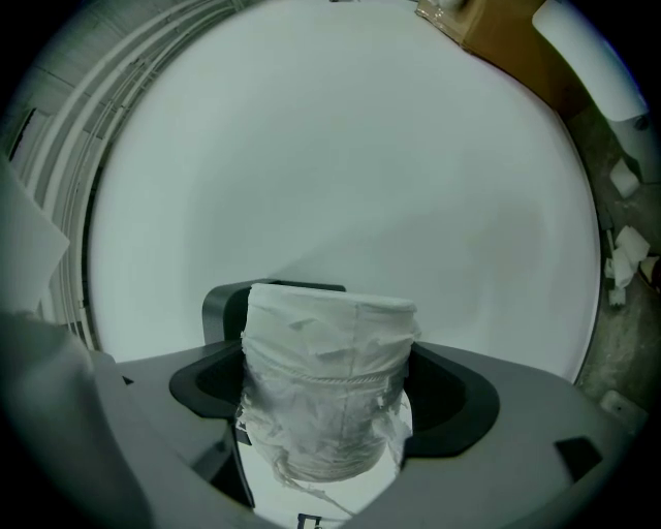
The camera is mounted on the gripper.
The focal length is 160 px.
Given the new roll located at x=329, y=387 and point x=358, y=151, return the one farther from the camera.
Point x=358, y=151.
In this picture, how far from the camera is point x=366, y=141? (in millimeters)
159 mm.
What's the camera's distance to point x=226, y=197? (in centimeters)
17 cm.
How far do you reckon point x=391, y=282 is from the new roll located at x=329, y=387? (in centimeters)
12 cm.
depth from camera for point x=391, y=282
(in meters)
0.16 m.
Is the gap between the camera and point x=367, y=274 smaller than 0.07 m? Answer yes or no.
No.
